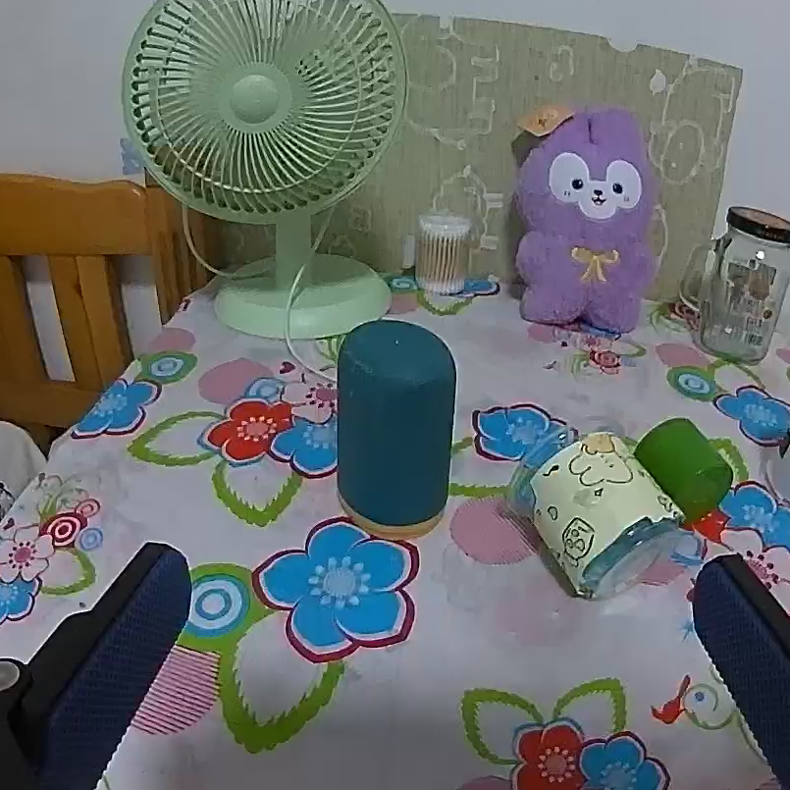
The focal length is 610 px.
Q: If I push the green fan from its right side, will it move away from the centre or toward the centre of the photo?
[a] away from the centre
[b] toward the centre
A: [a]
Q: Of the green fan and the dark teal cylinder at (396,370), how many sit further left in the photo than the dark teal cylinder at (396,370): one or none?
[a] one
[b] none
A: [a]
